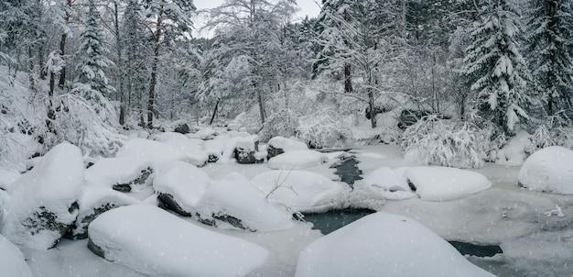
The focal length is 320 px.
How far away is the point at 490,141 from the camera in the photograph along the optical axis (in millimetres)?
10828

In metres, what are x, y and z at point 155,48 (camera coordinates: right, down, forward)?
(-7.28, -5.00, 17.77)

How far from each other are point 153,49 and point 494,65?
1633cm

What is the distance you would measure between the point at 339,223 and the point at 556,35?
1118cm

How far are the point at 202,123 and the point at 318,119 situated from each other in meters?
21.9

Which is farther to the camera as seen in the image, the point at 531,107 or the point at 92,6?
the point at 92,6

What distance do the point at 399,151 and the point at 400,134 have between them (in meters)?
1.73

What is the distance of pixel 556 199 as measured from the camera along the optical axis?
6.61 meters

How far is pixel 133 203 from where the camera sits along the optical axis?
5887 millimetres

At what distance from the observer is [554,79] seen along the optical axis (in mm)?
11430

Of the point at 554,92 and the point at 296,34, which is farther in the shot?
the point at 296,34

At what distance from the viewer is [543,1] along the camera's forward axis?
1149cm

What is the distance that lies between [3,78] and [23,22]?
1109cm

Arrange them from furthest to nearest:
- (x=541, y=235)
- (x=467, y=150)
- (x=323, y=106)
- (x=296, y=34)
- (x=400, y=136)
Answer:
1. (x=296, y=34)
2. (x=323, y=106)
3. (x=400, y=136)
4. (x=467, y=150)
5. (x=541, y=235)

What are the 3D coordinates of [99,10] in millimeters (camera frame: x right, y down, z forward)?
(-9623, -6565, 16469)

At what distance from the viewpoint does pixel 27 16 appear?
14.2m

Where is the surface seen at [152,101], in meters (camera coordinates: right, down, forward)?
(-7.58, -2.10, 18.11)

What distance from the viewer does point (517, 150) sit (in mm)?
10188

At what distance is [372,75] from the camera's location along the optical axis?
51.3 feet

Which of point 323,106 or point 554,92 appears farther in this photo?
point 323,106

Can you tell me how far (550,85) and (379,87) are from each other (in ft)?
21.5

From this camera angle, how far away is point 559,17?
37.1 feet

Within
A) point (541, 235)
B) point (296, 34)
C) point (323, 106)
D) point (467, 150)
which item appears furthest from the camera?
point (296, 34)
